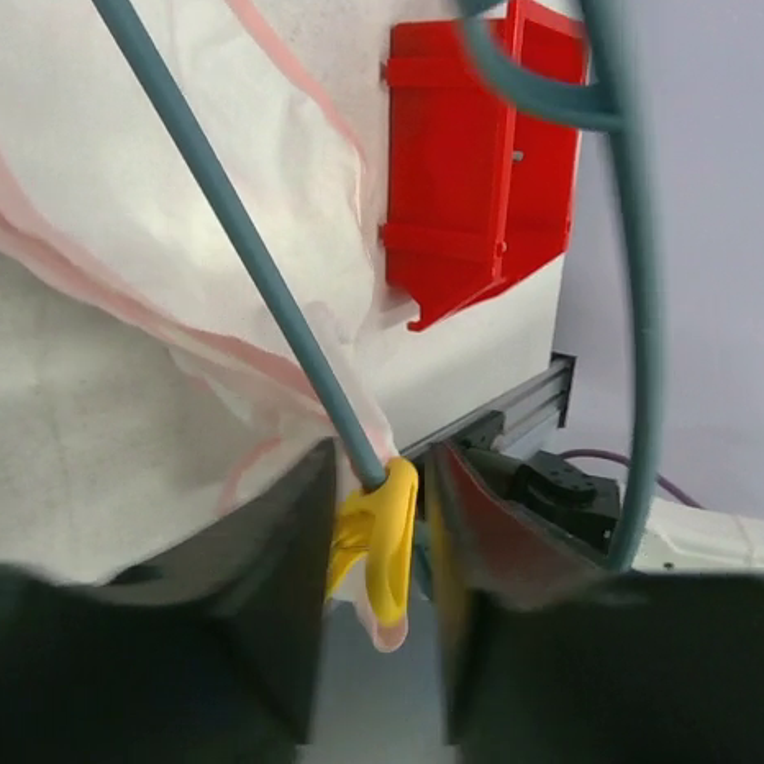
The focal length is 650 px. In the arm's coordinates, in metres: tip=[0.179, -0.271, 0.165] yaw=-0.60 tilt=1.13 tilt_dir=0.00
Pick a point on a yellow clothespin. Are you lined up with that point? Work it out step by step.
Yellow clothespin: at (379, 543)
Spot straight below the gripper: (24, 350)
Offset right in the picture ≈ 0.006 m
Offset up in the picture ≈ -0.031 m
Picture right, in the arm's axes = (cos(yaw), sin(yaw)) = (cos(-0.60), sin(-0.60)) = (0.825, -0.565)
Picture up, in the arm's axes = (-sin(yaw), cos(yaw)) = (0.565, 0.825)
Move = offset right × picture right + offset up × picture up = 0.006 × (0.825, -0.565) + (-0.031) × (0.565, 0.825) = (-0.013, -0.029) m
Goal = tip + move = (0.179, -0.271) + (-0.013, -0.029) = (0.166, -0.300) m
Length of the move = √((-0.013)² + (-0.029)²) = 0.032 m
Lined up (within 0.02 m)? 0.032 ≥ 0.02, so no
